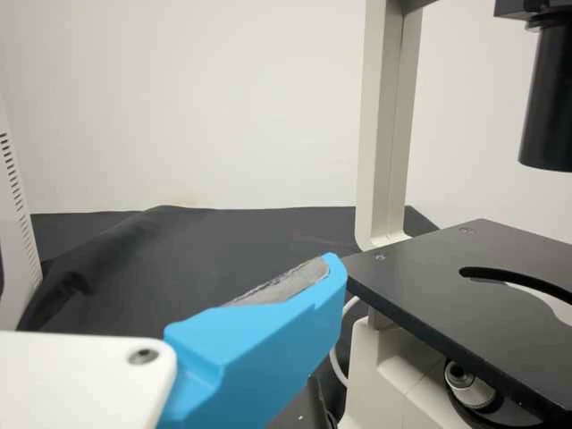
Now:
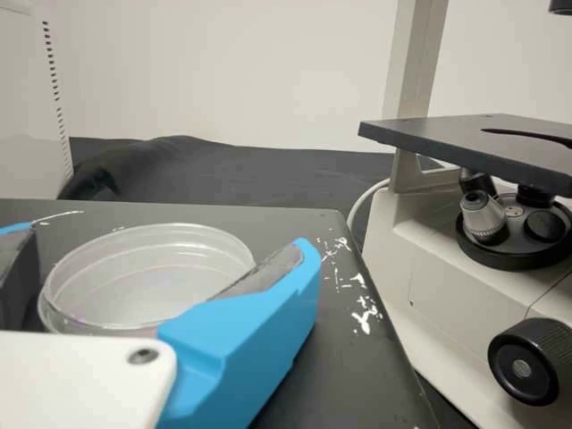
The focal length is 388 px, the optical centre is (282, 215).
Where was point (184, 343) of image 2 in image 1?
on the gripper
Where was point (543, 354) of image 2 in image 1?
out of view
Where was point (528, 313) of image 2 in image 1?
out of view
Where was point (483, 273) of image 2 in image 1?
out of view
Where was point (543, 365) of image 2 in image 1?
out of view
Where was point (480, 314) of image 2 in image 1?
out of view
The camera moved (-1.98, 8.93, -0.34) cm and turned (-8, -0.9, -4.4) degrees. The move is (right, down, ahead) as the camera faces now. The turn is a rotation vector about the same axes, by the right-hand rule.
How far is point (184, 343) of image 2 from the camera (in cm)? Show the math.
In image 1: it moves with the camera, so can't triangulate
Estimated depth ≈ 7.2 cm
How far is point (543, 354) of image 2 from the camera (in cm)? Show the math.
In image 1: out of view, so can't triangulate
Estimated depth ≈ 19.4 cm
